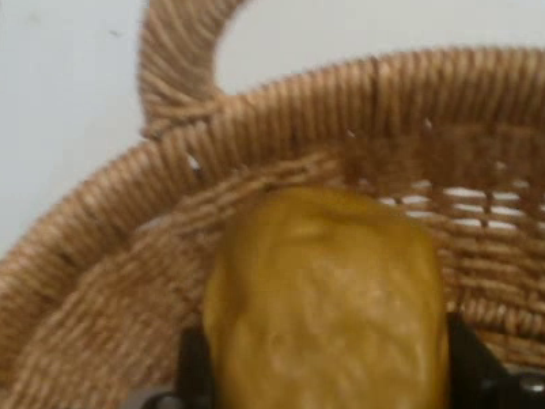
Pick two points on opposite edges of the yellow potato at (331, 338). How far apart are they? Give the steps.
Actual size ≈ 4.8 cm
Edges: (208, 345), (448, 332)
Apparent size = sqrt((448 - 208)^2 + (345 - 332)^2) = 240 px
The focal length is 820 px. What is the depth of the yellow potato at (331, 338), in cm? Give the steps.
Distance from the camera = focal length * actual size / apparent size = 820 * 4.8 / 240 = 16.4 cm
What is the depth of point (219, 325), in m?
0.172
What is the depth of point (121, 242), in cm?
21.2
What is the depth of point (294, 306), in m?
0.161
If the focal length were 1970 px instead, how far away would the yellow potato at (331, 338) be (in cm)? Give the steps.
Distance from the camera = focal length * actual size / apparent size = 1970 * 4.8 / 240 = 39.4 cm
